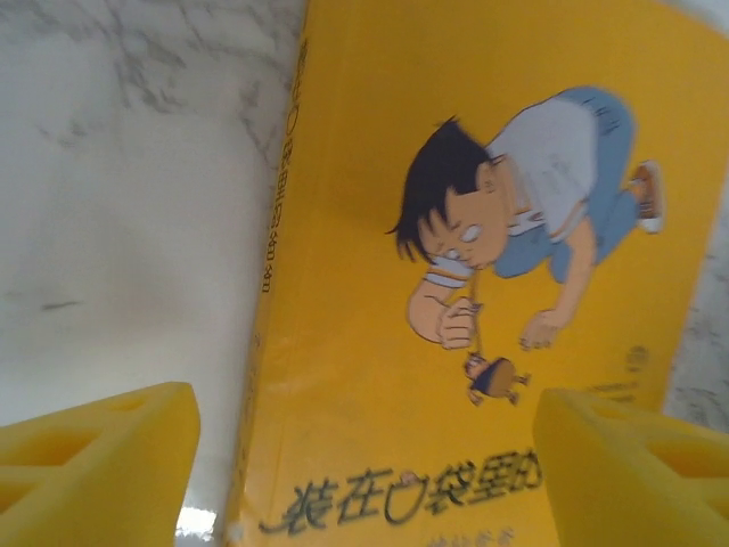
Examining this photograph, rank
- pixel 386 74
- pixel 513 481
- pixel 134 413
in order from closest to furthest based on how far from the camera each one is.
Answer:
1. pixel 134 413
2. pixel 386 74
3. pixel 513 481

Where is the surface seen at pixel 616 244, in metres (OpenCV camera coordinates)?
(0.080, -0.009, 0.139)

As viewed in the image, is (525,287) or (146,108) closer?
(146,108)

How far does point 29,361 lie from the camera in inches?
3.83

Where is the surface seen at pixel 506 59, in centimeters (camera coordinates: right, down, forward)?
(3.7, -5.5, 11.4)

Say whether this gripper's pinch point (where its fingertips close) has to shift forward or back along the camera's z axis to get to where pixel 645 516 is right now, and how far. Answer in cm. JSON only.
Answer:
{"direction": "back", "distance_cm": 3.7}

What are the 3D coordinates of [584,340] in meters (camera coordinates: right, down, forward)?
(0.071, 0.022, 0.141)

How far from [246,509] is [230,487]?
0.010 metres

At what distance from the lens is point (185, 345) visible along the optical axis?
0.359 ft

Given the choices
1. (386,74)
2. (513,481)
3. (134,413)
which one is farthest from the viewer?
(513,481)

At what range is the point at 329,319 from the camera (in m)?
0.110

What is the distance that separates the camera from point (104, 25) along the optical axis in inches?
3.57

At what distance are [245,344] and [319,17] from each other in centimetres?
8.1

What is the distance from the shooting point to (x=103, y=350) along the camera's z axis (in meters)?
0.102

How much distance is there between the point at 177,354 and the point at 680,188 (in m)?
0.162

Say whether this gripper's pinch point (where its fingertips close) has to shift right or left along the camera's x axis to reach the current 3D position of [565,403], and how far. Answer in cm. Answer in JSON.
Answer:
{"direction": "right", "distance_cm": 3.7}

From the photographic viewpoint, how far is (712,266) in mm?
183

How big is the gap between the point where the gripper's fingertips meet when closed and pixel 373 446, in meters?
0.030

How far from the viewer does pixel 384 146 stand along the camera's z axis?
0.107 metres

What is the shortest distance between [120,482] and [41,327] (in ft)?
0.164

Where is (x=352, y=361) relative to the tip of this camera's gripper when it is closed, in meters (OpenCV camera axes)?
(-0.003, -0.007, 0.018)

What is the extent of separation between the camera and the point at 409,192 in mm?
111

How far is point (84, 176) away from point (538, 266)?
11.8 centimetres

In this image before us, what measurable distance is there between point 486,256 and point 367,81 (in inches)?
2.20

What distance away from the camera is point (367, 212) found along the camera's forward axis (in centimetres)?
10.8

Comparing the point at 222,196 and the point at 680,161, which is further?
the point at 680,161
